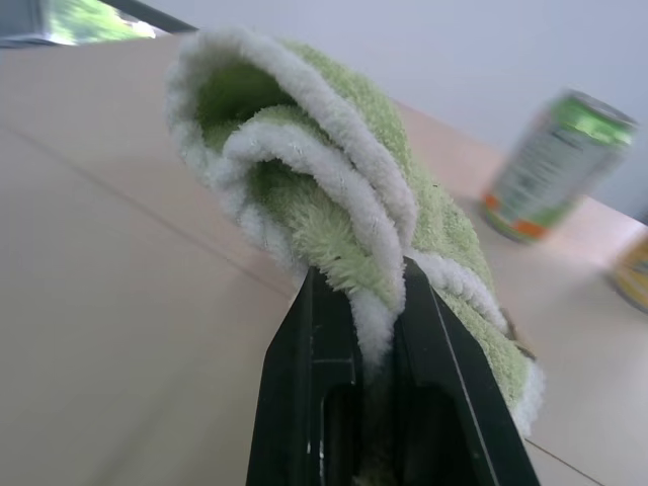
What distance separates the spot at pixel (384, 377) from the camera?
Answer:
approximately 6.3 centimeters
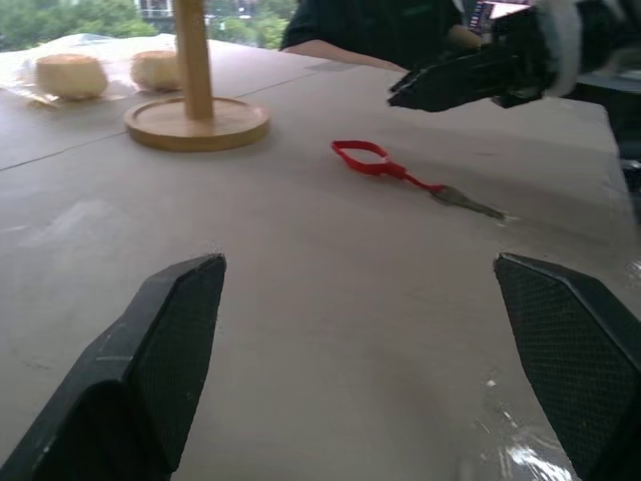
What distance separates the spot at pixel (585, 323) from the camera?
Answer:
approximately 6.7 centimeters
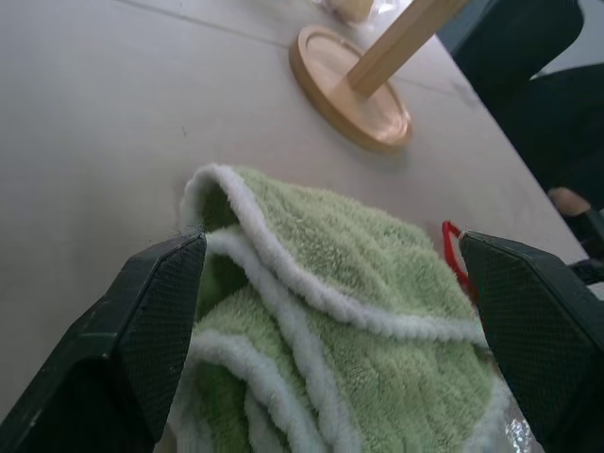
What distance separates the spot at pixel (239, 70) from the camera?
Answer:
approximately 24.3 centimeters
